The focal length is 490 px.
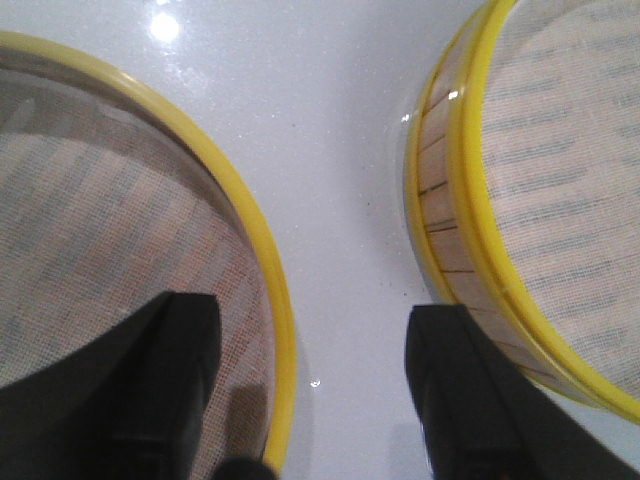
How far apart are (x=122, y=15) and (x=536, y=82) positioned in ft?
0.633

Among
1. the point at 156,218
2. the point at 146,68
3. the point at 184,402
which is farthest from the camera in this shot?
the point at 146,68

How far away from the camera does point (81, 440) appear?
70 mm

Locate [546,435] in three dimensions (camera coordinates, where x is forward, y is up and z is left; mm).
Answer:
(71, -31, -33)

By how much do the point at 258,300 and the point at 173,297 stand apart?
0.081 m

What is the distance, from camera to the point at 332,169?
236 mm

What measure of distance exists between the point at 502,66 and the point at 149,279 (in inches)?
6.92

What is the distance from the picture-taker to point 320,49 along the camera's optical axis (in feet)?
0.796

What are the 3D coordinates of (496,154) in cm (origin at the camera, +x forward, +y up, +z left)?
(21.5, 2.8, -7.7)

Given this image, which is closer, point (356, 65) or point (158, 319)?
point (158, 319)

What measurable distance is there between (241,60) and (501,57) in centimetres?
11.9

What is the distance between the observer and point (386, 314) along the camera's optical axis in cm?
23.2

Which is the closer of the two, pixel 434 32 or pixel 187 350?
pixel 187 350

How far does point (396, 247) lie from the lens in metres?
0.236

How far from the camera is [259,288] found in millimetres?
185

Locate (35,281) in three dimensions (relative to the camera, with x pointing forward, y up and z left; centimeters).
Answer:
(18.9, -2.4, 10.9)

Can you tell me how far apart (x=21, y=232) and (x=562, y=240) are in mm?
221

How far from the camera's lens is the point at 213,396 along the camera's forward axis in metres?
0.191

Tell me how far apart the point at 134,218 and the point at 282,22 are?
12.0cm

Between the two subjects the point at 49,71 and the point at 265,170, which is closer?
the point at 49,71

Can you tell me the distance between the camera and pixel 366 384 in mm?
227

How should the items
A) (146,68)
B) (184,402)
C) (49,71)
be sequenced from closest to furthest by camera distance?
(184,402) → (49,71) → (146,68)

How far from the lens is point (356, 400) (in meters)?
0.225
